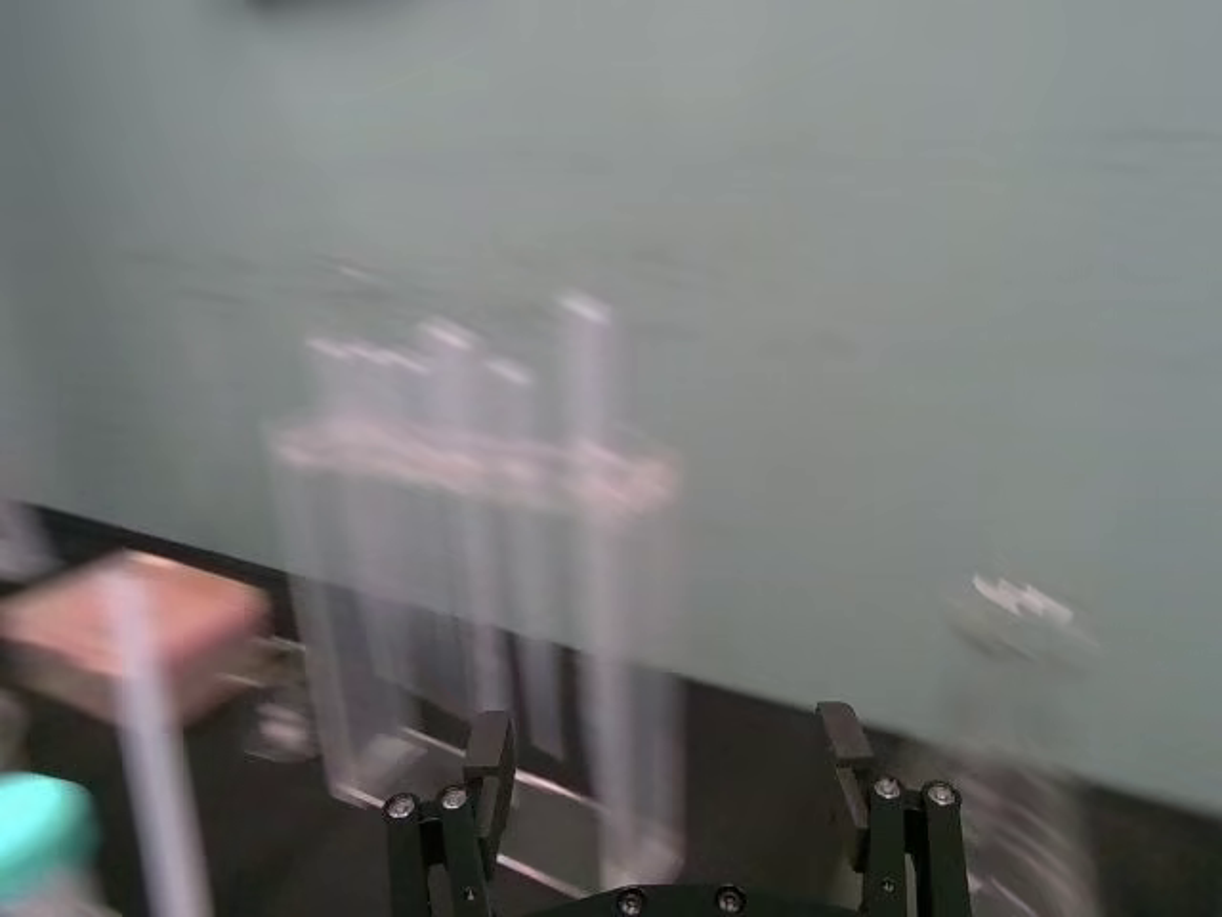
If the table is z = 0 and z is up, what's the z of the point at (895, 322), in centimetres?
17.0
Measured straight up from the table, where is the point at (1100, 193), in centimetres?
26.0
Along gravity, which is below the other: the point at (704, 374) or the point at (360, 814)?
point at (360, 814)
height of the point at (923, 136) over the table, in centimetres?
30.0
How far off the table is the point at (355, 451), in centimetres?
17.8
